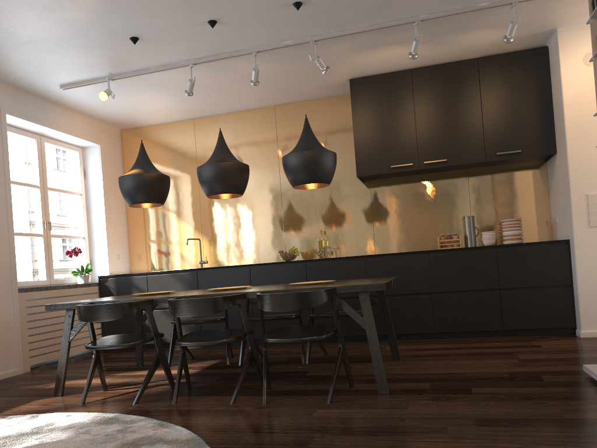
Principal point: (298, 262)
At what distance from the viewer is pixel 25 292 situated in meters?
5.02

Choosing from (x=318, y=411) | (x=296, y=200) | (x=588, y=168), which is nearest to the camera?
(x=318, y=411)

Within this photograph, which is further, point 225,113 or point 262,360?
point 225,113

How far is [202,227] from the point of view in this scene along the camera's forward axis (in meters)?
6.49

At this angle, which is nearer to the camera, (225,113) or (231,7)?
(231,7)

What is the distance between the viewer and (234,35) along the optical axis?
432 centimetres

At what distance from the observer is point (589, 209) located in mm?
4586

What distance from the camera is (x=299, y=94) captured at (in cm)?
589

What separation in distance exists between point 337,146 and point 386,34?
167cm

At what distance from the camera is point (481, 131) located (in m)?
5.17

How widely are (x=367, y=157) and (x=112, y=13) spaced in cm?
278

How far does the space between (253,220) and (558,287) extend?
3.41 metres

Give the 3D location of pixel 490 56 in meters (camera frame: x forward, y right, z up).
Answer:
(5.14, 1.92, 2.06)

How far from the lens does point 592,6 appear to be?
2.98 meters

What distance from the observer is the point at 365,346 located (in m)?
5.03

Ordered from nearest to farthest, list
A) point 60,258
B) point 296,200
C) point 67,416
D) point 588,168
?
point 67,416 → point 588,168 → point 296,200 → point 60,258

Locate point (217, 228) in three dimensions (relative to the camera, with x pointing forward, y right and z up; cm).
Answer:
(644, -102, 42)

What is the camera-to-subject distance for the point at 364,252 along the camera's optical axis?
235 inches

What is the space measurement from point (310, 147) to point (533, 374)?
85.1 inches

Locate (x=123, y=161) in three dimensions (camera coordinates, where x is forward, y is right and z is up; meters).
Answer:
(6.77, -2.30, 1.33)

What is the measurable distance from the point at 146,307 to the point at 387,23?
118 inches

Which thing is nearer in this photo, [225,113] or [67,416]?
[67,416]

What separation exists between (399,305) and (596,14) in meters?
2.96
